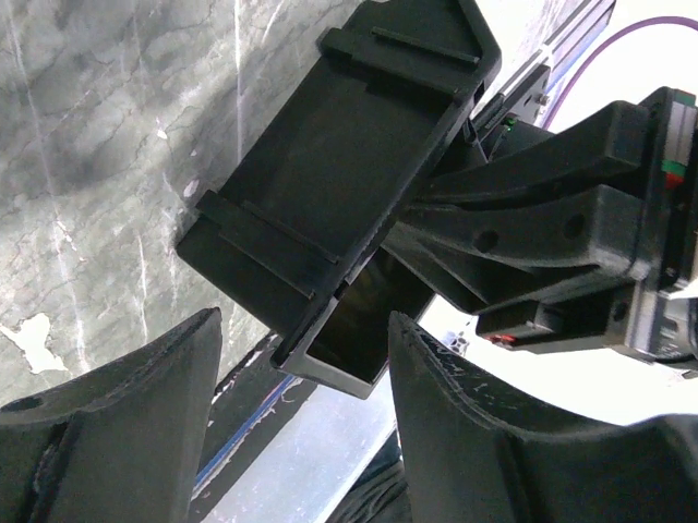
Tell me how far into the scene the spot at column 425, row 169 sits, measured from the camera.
177 mm, roughly.
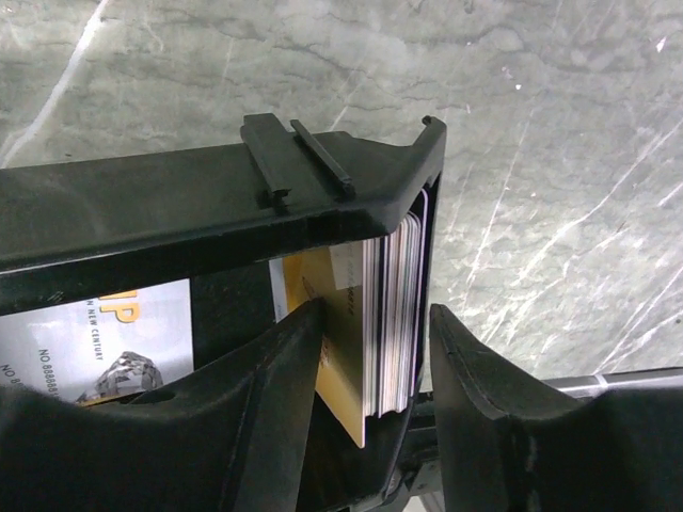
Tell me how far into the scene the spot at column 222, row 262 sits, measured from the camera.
93 mm, roughly.
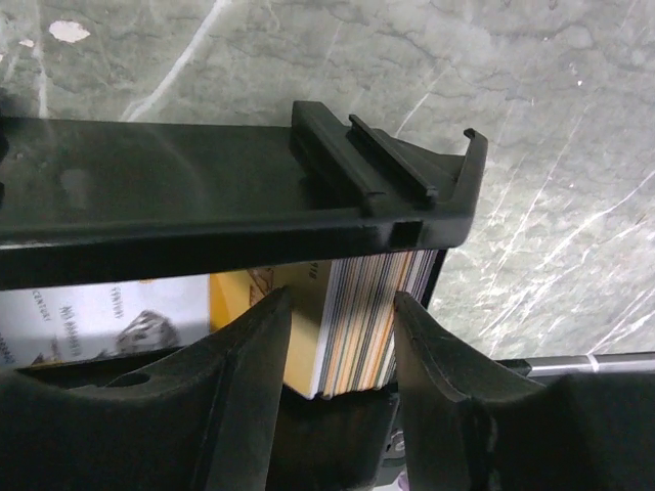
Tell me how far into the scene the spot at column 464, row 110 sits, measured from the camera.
174 mm, roughly.
